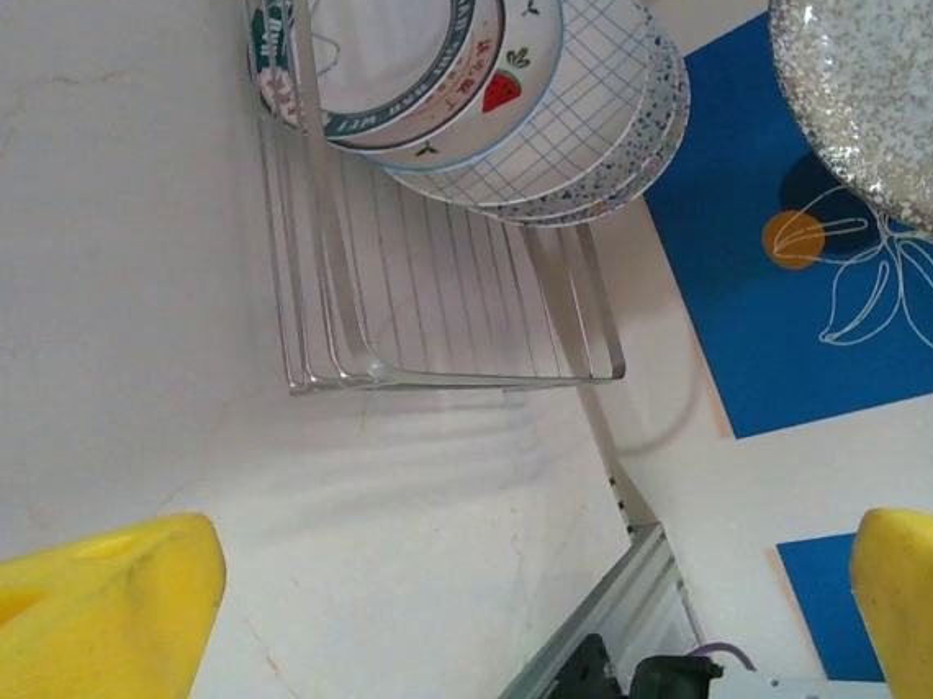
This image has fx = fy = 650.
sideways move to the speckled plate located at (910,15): Right 213 millimeters.
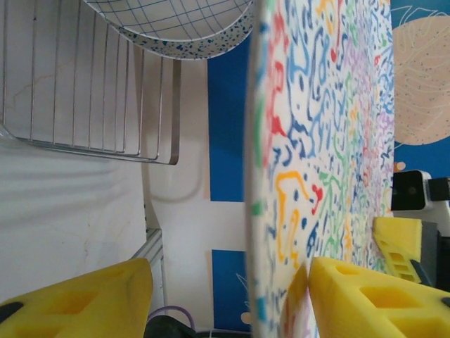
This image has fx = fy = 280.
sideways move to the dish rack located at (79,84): Left 200 millimeters.
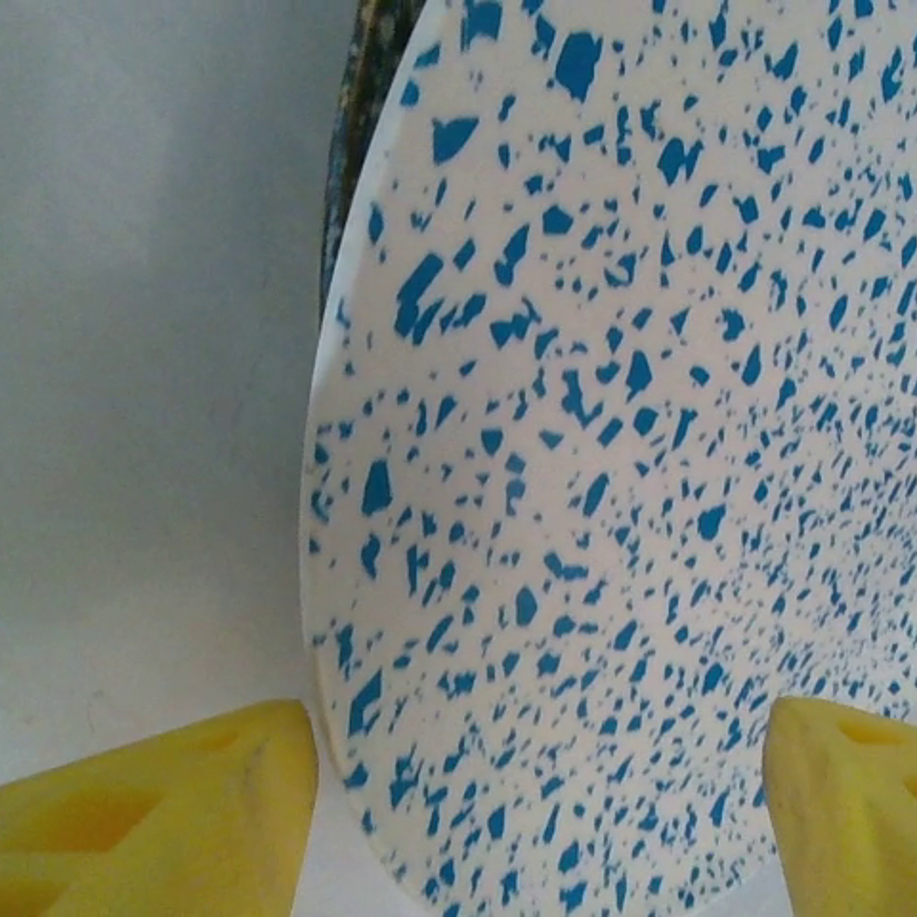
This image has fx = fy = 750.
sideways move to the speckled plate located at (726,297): Right 32 millimeters.
